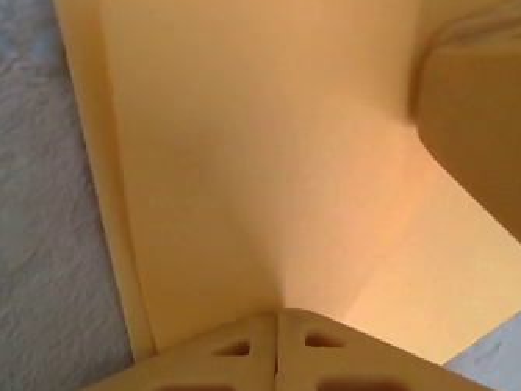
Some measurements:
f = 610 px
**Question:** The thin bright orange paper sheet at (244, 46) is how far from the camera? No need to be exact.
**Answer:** 72 mm.

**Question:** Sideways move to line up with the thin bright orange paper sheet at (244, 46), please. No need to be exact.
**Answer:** Left: 3 mm.

